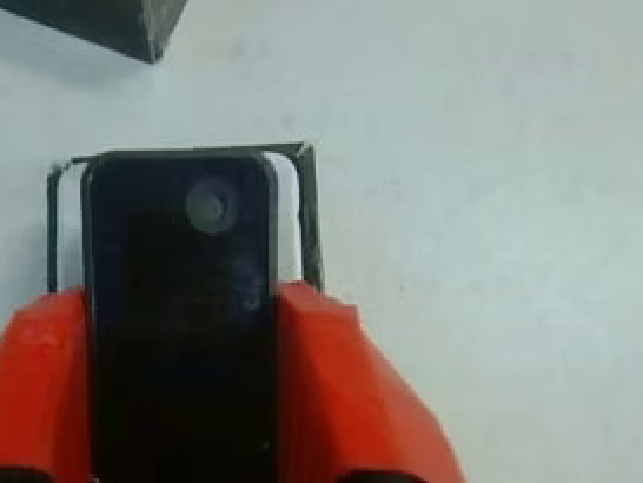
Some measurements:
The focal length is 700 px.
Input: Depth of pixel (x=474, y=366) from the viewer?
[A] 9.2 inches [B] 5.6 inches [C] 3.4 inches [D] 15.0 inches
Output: B
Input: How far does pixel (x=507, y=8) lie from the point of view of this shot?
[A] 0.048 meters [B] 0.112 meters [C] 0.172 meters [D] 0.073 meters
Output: C
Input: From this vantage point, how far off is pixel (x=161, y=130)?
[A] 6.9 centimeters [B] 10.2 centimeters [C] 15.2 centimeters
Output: C
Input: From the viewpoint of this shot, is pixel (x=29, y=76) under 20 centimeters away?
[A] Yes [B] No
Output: A
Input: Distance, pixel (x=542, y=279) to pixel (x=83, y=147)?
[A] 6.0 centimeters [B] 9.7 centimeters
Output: B
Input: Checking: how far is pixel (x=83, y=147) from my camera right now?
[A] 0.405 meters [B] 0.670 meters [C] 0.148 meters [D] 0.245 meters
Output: C
